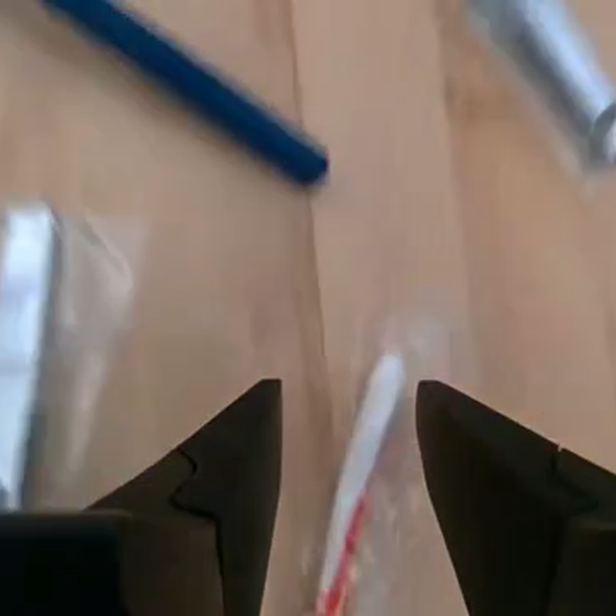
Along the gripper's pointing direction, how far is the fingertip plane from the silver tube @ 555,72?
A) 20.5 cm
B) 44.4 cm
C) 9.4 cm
C
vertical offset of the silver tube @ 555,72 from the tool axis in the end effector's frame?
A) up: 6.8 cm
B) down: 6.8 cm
A
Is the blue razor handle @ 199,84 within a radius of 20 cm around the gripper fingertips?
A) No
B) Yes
B
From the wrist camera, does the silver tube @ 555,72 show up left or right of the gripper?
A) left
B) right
B
